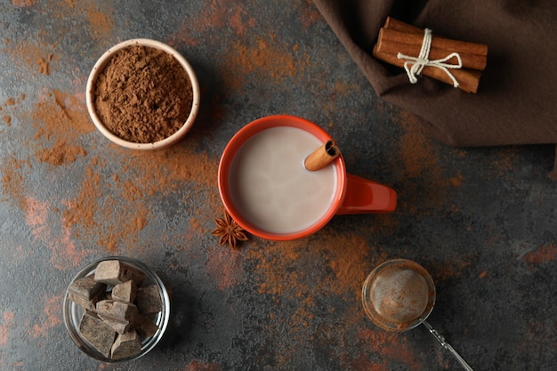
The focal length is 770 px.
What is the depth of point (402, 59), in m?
0.548
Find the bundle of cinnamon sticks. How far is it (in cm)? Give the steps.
Location: (439, 50)
Edge pixels: (379, 36), (482, 70)
Size in the image = √((482 - 379)² + (70 - 36)²) = 108 px
Physical size ≈ 7.8 cm
Depth = focal length · physical size / size in the image = 770 · 7.8 / 108 = 55.6 cm
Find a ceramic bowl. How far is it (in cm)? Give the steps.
Location: (100, 68)
Edge pixels: (92, 68), (192, 123)
Size in the image = √((192 - 92)² + (123 - 68)²) = 114 px
Physical size ≈ 8.4 cm
Depth = focal length · physical size / size in the image = 770 · 8.4 / 114 = 56.7 cm
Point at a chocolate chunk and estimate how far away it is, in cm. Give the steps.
Location: (117, 273)
Edge pixels: (95, 270), (144, 276)
Size in the image = √((144 - 95)² + (276 - 270)²) = 49 px
Physical size ≈ 3.5 cm
Depth = focal length · physical size / size in the image = 770 · 3.5 / 49 = 55.0 cm
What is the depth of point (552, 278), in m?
0.588
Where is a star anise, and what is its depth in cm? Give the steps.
Location: (229, 231)
Edge pixels: (216, 219), (238, 240)
Size in the image = √((238 - 216)² + (240 - 219)²) = 30 px
Physical size ≈ 2.3 cm
Depth = focal length · physical size / size in the image = 770 · 2.3 / 30 = 59.0 cm
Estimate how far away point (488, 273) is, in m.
0.589
